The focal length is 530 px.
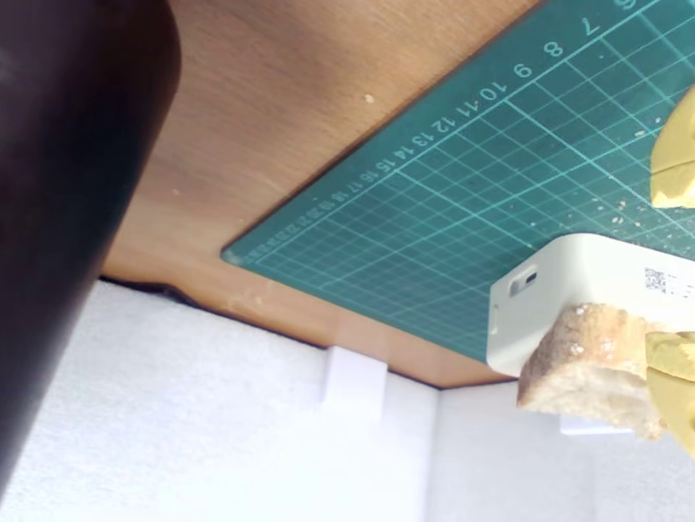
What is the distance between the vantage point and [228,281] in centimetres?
49.9

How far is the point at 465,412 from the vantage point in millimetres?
647

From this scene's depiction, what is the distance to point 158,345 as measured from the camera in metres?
0.53

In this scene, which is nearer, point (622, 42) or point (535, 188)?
point (622, 42)

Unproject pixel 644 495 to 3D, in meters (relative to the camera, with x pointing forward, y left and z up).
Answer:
(0.446, -0.251, -0.198)

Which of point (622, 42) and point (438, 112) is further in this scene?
point (438, 112)

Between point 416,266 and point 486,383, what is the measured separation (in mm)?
305

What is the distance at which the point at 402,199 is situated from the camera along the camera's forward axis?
324 mm

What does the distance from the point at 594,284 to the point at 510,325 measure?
72 mm

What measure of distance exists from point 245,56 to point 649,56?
0.17 meters

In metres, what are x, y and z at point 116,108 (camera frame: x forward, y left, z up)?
(0.161, 0.067, 0.044)

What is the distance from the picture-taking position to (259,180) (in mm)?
338

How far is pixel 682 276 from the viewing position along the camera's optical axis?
320 millimetres

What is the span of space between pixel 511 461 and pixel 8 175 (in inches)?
22.04

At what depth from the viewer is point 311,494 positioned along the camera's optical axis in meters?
0.56

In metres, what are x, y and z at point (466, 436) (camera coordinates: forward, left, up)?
(0.632, -0.142, -0.209)

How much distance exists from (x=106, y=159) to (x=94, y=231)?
0.069 ft

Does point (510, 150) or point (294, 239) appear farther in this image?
point (294, 239)

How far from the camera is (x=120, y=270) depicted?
51.3 cm

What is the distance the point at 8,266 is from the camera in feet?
0.42

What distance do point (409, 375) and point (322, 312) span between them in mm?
203

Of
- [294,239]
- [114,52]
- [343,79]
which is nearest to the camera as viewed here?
[114,52]

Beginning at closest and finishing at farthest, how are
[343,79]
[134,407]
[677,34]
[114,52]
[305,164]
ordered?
[114,52] → [677,34] → [343,79] → [305,164] → [134,407]
